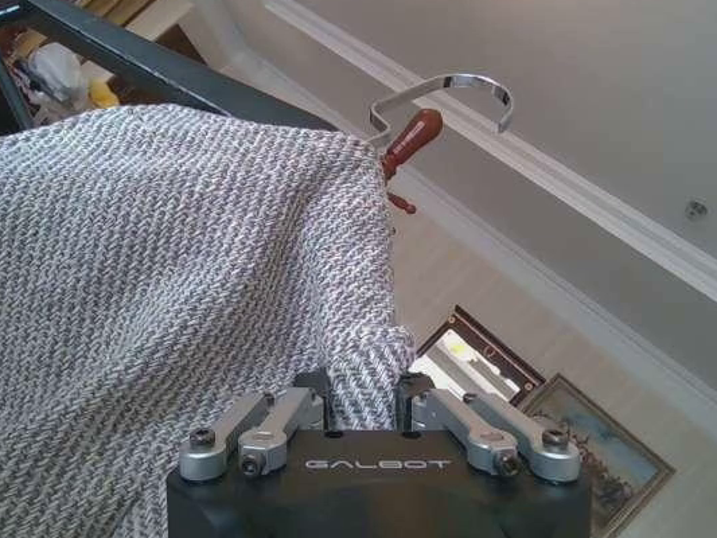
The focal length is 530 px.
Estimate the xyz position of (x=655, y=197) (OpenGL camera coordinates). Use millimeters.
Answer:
(1371, 333, -2478)

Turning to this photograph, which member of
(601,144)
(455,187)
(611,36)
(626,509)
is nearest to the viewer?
(611,36)

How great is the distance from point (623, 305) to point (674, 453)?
900 mm

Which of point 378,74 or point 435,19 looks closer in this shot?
point 435,19

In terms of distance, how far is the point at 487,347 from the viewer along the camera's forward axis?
358.0 centimetres

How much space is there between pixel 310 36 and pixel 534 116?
6.154 ft

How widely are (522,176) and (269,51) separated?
2.937 m

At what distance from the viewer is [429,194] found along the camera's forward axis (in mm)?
4210

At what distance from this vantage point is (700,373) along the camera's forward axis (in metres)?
3.166

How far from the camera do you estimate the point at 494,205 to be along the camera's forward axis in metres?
3.567

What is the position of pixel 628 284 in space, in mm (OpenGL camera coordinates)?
(1516, -87, -3016)

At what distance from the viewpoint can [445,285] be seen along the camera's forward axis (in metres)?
3.883

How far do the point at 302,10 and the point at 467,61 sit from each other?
5.467ft

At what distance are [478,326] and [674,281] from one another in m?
1.282

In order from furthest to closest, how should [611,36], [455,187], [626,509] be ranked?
[455,187]
[626,509]
[611,36]

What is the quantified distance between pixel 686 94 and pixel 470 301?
209.6 centimetres

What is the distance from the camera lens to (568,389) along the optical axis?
11.163ft

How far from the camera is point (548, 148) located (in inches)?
111.67

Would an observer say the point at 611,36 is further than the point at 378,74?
No

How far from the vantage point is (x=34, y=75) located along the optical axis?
2.929 m

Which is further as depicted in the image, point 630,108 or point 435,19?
point 435,19

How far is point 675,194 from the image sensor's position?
7.740 feet

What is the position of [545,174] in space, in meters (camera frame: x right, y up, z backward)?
(1.018, 0.518, -2.913)
